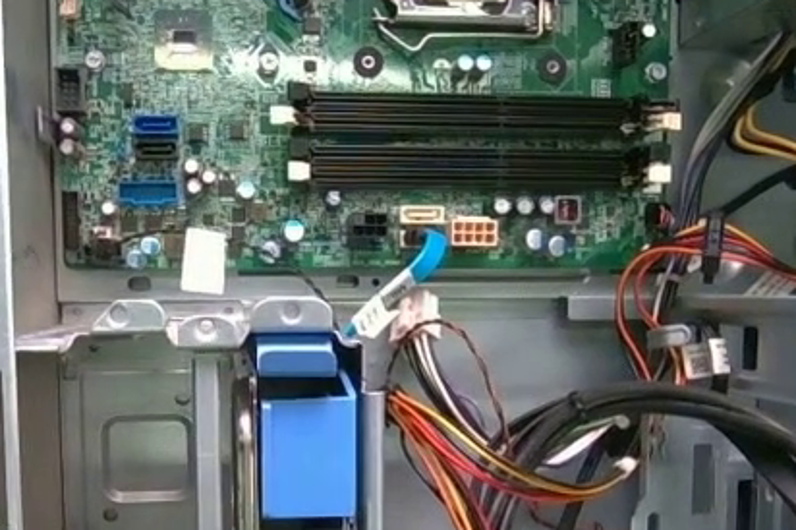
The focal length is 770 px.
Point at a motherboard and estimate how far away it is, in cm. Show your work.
Location: (308, 70)
Opposite edges: (55, 76), (667, 76)
Size in pixels = 667 - 55 = 612 px
Physical size ≈ 24.4 cm
Distance from the camera = focal length · physical size / size in pixels = 770 · 24.4 / 612 = 30.7 cm
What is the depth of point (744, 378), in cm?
27.3
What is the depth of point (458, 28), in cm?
30.3
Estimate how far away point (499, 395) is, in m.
0.329
